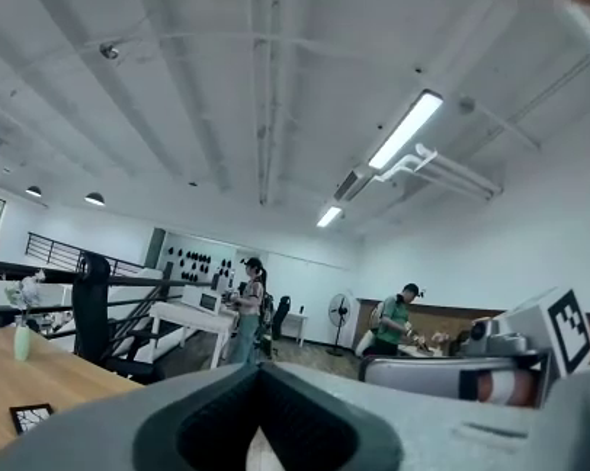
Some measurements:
Which is farther from the spot the photo was taken from, pixel x=202, y=186 or pixel x=403, y=263? Reply in plain English.
Pixel x=202, y=186.
Of pixel x=202, y=311 and pixel x=337, y=303, which one is farther from the camera? Reply in plain English.
I think pixel x=337, y=303.
Is pixel x=188, y=163 nearer than 3 m to the camera or not?
No.
Work out how far pixel x=302, y=240 is from the camera's viewpoint. Reply in plain English.
5.9 m or so.
i need the depth for pixel x=150, y=70
Reply in plain English.
Estimated at 2.4 m.
Find the real distance, not the image one, between pixel x=302, y=240 and pixel x=150, y=70. Reply in plain English.
It comes to 4.9 m.
